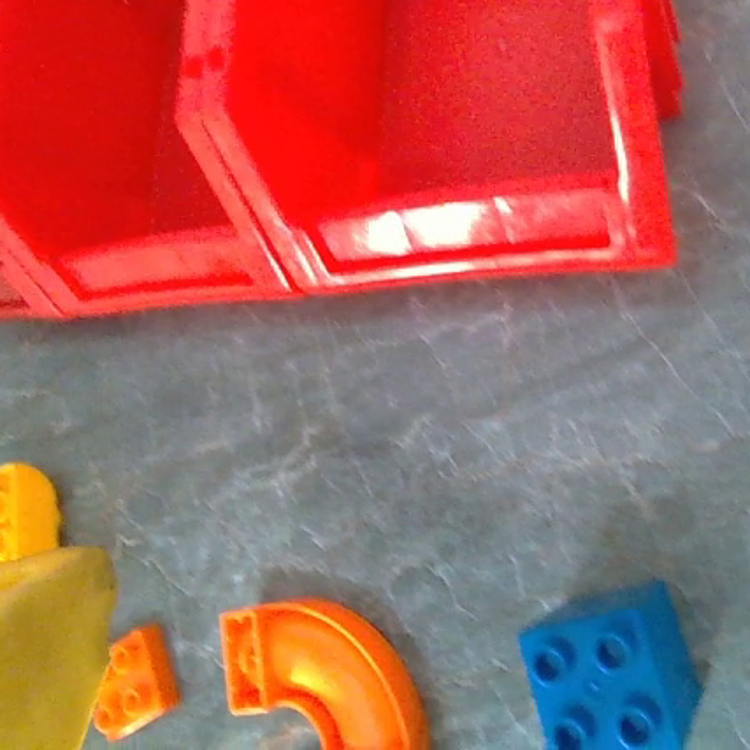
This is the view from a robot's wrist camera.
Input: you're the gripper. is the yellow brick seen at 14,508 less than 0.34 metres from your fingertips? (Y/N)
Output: Y
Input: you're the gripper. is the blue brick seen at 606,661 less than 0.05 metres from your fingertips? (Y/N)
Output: N
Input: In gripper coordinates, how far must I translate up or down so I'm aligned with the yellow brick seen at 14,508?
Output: down by 0.125 metres
